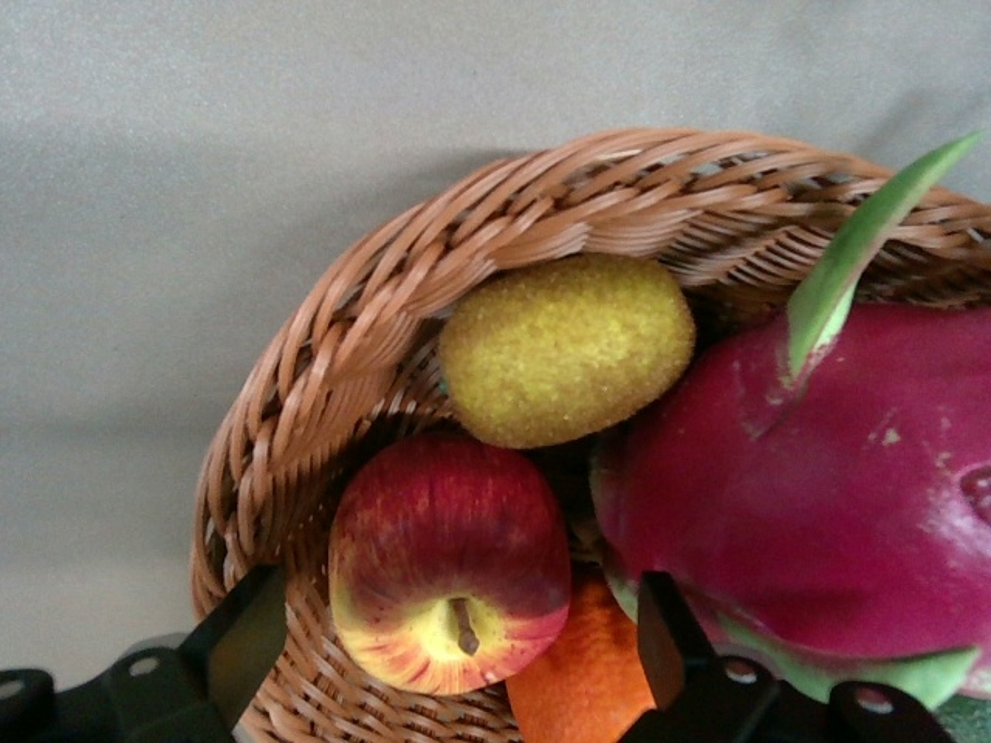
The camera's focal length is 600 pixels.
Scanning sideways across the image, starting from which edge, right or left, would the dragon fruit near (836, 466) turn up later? Left.
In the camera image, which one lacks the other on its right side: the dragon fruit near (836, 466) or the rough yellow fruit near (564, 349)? The dragon fruit.
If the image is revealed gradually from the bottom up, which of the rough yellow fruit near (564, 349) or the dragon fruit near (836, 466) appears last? The rough yellow fruit.
